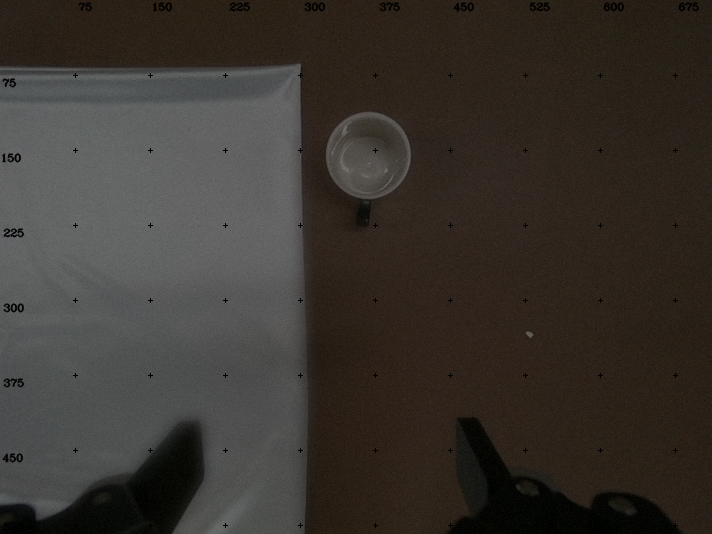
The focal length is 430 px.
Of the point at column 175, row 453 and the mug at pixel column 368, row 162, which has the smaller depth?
the point at column 175, row 453
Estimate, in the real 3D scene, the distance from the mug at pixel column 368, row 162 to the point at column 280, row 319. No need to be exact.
24 cm
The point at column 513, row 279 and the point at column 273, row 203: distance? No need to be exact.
34 cm
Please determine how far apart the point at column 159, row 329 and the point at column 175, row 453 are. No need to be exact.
52 cm
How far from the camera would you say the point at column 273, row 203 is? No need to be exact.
58 cm
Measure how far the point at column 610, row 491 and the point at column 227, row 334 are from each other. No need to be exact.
58 cm
